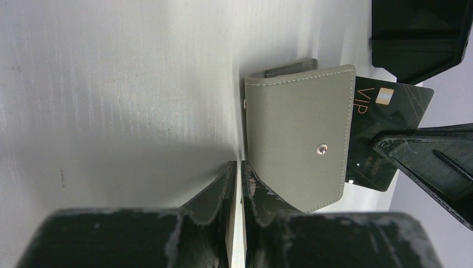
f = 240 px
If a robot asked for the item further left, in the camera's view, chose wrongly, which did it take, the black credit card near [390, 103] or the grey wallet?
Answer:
the black credit card
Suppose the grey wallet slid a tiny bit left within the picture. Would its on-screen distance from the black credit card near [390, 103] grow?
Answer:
yes
